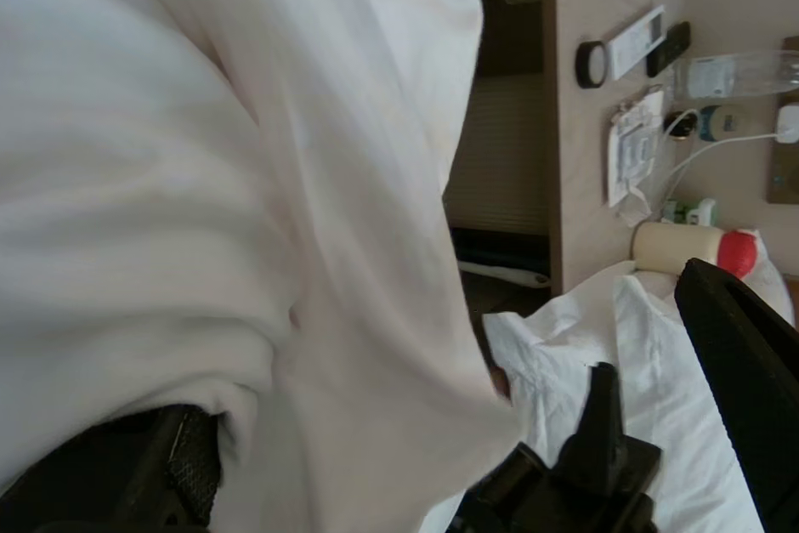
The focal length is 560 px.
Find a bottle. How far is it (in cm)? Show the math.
Pixel: (756, 73)
Endpoints: (757, 51), (760, 95)
Span in the image = √((760 − 757)² + (95 − 51)²) = 44 px
True span ≈ 6.8 cm
Depth = focal length × true span ÷ span in the image = 560 × 6.8 ÷ 44 = 86.5 cm
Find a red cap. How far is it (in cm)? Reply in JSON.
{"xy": [738, 252], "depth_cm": 85.6}
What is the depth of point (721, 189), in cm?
99.2
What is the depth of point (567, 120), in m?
0.691
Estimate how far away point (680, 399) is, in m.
0.744
